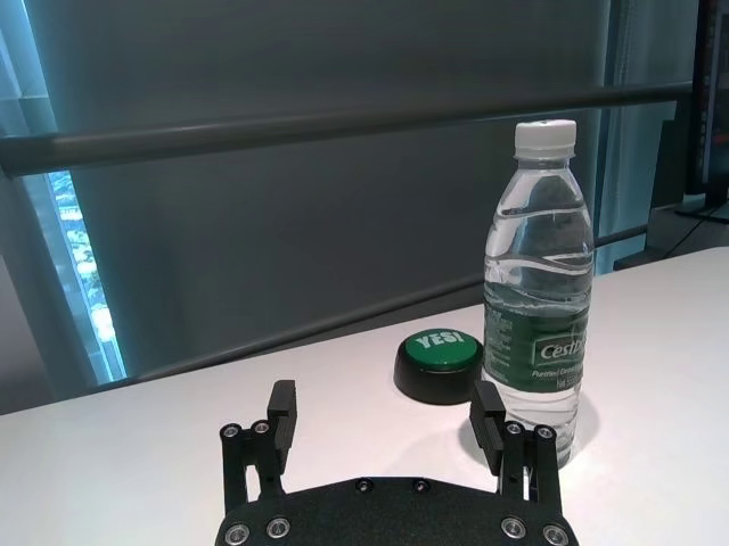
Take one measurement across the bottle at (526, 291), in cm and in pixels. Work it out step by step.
Actual size ~ 6.0 cm
Edges: (484, 290), (589, 294)
Apparent size = sqrt((589 - 484)**2 + (294 - 290)**2) = 105 px
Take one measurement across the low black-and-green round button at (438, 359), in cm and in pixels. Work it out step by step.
Actual size ~ 7.1 cm
Edges: (430, 403), (445, 328)
Apparent size = sqrt((445 - 430)**2 + (403 - 328)**2) = 76 px
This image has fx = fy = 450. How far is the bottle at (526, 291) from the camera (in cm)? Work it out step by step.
Depth = focal length * actual size / apparent size = 450 * 6.0 / 105 = 25.7 cm
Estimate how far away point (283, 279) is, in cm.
94.8
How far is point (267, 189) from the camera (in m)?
0.871
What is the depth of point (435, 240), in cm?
109.3
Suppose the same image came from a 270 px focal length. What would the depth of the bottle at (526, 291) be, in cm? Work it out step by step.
Depth = focal length * actual size / apparent size = 270 * 6.0 / 105 = 15.4 cm
